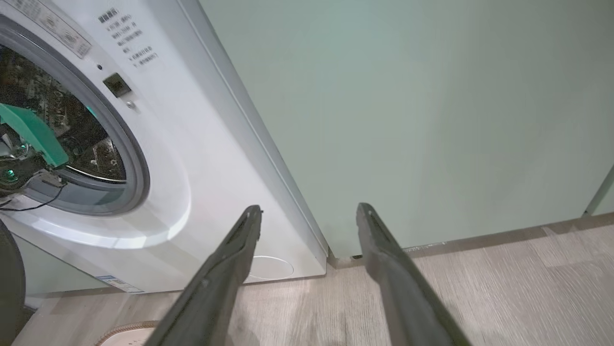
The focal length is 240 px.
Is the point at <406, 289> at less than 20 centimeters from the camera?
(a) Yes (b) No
(a) Yes
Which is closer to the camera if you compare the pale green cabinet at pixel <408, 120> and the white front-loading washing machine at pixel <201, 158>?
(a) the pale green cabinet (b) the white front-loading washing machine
(a) the pale green cabinet
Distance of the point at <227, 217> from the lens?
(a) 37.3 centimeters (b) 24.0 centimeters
(a) 37.3 centimeters
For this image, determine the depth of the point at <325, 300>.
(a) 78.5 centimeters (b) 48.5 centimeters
(b) 48.5 centimeters
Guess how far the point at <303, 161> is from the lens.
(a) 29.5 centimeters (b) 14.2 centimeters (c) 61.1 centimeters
(a) 29.5 centimeters
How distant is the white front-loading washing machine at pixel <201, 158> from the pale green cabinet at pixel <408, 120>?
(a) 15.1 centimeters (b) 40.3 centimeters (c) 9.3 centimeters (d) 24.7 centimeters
(d) 24.7 centimeters
